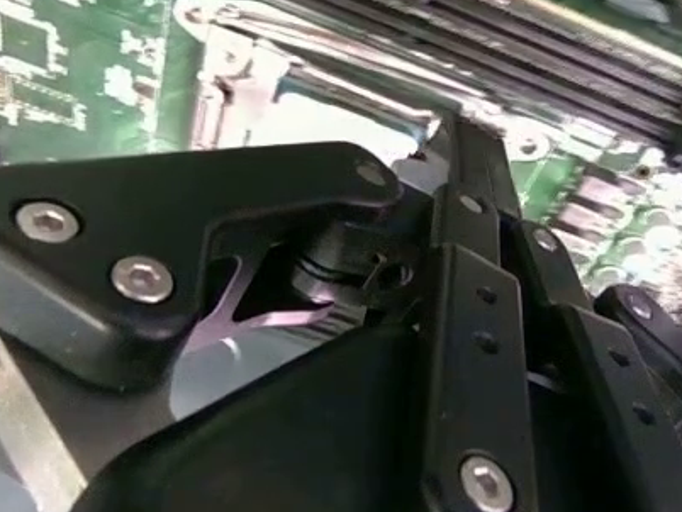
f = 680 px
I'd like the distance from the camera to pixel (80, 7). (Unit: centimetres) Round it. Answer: Depth: 18cm.
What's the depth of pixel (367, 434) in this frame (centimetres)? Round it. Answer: Somewhere near 7cm.
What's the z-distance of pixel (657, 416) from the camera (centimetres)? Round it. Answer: Close to 8cm.
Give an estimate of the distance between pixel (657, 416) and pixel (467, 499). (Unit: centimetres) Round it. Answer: About 3cm, straight-line.
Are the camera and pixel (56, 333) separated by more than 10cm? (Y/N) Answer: N.
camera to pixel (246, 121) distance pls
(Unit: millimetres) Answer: Its depth is about 185mm.
